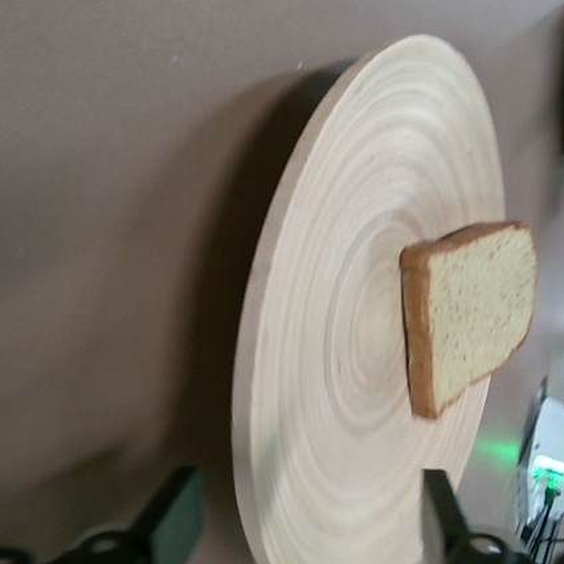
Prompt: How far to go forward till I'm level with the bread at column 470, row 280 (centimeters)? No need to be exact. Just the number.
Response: 16

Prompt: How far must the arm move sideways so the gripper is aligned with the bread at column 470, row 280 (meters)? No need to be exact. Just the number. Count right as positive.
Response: 0.09

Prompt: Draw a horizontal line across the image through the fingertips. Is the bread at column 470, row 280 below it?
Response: no

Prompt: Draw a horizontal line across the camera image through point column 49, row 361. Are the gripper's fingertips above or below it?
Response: below

